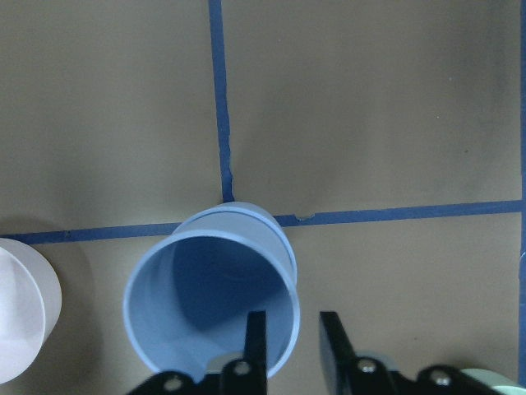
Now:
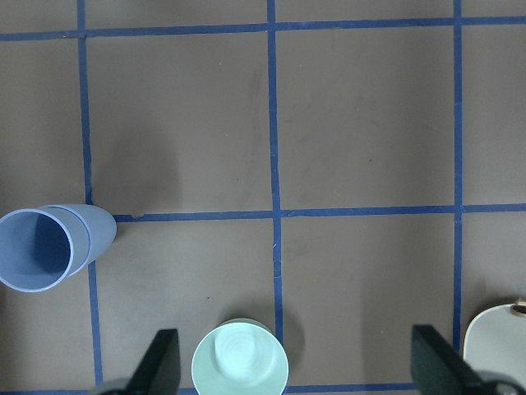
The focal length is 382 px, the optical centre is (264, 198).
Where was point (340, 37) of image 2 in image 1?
out of view
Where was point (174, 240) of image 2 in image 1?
[364, 253]
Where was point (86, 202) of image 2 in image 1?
[226, 198]
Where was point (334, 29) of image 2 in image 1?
out of view
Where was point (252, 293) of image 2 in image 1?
[485, 329]
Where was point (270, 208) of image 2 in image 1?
[518, 197]
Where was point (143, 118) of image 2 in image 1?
[314, 59]
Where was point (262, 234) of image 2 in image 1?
[504, 237]
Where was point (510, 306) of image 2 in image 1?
out of view
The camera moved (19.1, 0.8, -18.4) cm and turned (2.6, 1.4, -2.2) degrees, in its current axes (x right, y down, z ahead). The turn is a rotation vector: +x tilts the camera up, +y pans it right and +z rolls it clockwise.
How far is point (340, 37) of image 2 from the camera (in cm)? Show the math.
In image 1: out of view, so can't triangulate
Depth ≈ 48.0 cm
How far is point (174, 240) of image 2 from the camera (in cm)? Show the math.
In image 1: (364, 253)
Lens distortion: small
With the camera's turn undone = (364, 253) rotated by (-2.6, -1.4, 2.2) degrees = (352, 274)
Shift in x = 352 - 174 = 178 px
Pixels from centre = 352 - 264 = 88 px
Depth = (focal length × move right - pixels from centre × move ahead) / shift = (382 × 19.1 - 88 × (-18.4)) / 178 = (7296.2 - (-1619.2)) / 178 = 8915.4 / 178 = 50.1 cm
